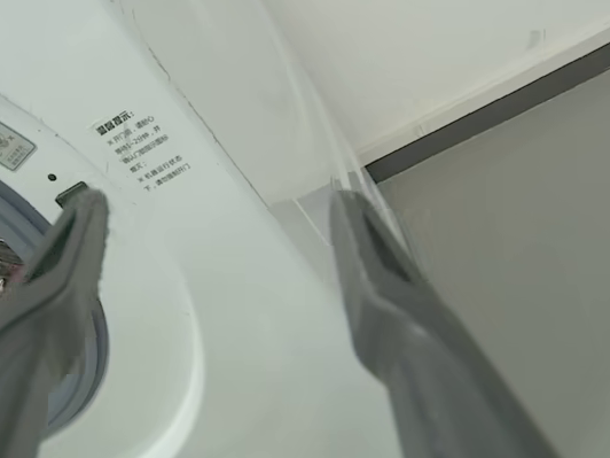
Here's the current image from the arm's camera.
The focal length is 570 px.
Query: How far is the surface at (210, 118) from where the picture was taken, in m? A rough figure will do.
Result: 0.30 m
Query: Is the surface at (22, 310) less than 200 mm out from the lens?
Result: yes
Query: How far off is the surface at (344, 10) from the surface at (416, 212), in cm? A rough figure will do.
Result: 33 cm
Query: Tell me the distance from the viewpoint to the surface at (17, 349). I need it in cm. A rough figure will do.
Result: 7 cm
